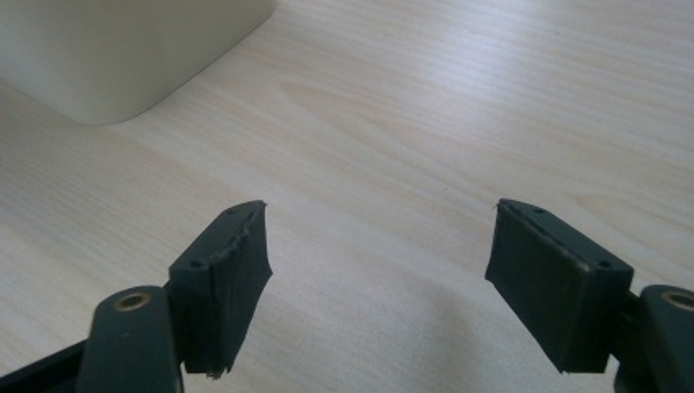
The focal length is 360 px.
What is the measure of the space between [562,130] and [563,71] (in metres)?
0.046

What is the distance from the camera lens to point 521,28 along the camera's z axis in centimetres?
21.4

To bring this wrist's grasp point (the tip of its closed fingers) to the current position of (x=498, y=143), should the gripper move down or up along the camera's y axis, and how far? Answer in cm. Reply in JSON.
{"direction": "up", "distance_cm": 3.4}

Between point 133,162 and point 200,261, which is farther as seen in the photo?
point 133,162

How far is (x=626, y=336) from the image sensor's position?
64 millimetres

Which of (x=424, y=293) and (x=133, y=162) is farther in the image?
(x=133, y=162)

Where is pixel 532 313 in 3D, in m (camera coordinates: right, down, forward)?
(0.042, 0.026, 0.080)

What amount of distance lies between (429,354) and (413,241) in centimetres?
4.1

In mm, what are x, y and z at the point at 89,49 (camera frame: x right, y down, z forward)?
(-102, -59, 140)

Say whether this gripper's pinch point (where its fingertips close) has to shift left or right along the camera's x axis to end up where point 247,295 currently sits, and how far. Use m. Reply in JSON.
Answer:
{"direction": "left", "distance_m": 0.031}

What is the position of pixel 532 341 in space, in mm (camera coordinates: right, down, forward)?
(64, 49, 120)

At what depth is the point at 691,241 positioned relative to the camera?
14.0 cm

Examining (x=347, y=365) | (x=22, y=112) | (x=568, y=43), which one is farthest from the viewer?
(x=568, y=43)

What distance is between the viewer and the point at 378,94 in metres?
0.181

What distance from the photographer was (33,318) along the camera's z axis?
123mm

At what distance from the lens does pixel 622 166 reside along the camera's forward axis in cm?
15.9

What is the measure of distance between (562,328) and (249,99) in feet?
0.529

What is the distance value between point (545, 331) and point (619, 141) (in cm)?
13.7

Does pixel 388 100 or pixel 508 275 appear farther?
pixel 388 100

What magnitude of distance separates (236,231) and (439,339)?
8.1 centimetres

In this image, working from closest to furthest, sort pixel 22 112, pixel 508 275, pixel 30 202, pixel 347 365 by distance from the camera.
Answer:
pixel 508 275
pixel 347 365
pixel 30 202
pixel 22 112

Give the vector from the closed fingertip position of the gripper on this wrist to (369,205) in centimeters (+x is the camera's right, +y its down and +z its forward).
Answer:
(0.1, -0.5, 3.5)

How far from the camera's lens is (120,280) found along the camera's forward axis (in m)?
0.130

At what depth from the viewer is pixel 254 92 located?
0.596 ft

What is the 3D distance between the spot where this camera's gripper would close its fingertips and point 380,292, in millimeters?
31

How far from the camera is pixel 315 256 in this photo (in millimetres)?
136

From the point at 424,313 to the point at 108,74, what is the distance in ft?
0.530
